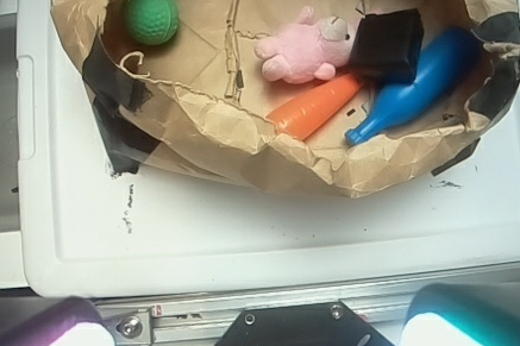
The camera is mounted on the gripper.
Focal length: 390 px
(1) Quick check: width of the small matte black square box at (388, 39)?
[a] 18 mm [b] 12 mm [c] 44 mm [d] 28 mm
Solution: c
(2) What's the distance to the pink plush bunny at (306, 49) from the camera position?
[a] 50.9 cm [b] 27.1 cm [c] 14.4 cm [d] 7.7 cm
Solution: b
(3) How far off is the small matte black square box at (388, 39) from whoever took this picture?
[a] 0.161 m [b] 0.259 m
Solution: b
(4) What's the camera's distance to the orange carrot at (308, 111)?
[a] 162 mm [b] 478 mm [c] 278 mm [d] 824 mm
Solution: c
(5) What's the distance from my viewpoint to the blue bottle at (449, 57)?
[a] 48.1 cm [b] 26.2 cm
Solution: b
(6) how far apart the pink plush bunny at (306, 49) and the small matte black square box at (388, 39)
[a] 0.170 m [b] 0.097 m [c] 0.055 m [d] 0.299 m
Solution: c
